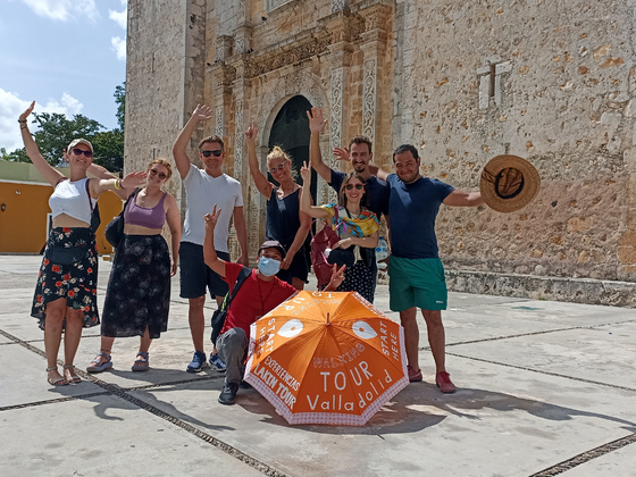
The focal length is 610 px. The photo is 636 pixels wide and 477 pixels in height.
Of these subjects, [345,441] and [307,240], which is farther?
[307,240]

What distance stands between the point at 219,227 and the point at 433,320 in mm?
1498

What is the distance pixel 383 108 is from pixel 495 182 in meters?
7.93

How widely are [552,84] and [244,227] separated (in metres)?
6.00

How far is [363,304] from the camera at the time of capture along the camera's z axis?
9.85 ft

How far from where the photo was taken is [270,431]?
2.59 m

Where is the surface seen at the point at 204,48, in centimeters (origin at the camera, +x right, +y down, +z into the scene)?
(-295, -496, 1596)

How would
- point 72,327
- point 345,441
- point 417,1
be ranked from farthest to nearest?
1. point 417,1
2. point 72,327
3. point 345,441

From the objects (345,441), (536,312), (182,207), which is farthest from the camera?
(182,207)

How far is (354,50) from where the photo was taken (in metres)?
11.5

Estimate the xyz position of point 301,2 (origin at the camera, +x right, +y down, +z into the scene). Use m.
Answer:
(-0.35, -5.02, 12.99)

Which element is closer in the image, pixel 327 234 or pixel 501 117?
pixel 327 234

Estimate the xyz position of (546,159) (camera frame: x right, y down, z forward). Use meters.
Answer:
(3.20, -1.10, 8.48)

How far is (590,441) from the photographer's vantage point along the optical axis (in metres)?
2.49

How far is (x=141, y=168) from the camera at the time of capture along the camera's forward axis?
17.7 metres

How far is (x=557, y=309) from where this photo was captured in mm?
7206

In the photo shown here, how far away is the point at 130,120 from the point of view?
18215 millimetres

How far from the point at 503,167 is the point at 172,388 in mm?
2151

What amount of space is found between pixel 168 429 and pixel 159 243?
1514mm

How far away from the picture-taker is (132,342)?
4.77 meters

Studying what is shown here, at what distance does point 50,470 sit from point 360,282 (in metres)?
2.04

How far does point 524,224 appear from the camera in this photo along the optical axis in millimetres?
8751

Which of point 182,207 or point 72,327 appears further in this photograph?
point 182,207
